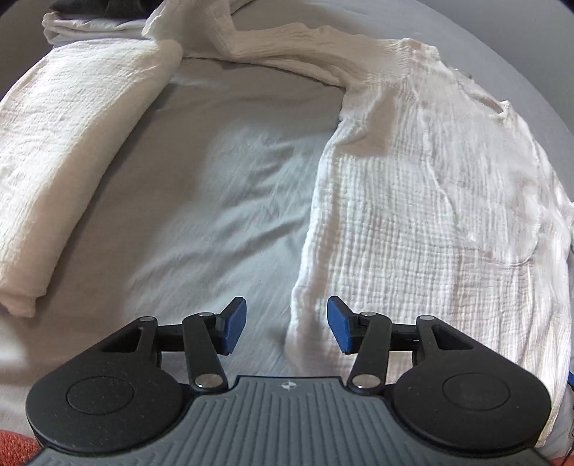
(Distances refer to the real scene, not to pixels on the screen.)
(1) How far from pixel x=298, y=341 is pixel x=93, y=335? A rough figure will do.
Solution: 148 mm
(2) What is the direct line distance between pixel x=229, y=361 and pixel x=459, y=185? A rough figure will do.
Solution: 281 mm
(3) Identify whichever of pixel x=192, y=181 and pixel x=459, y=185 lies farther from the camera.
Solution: pixel x=459, y=185
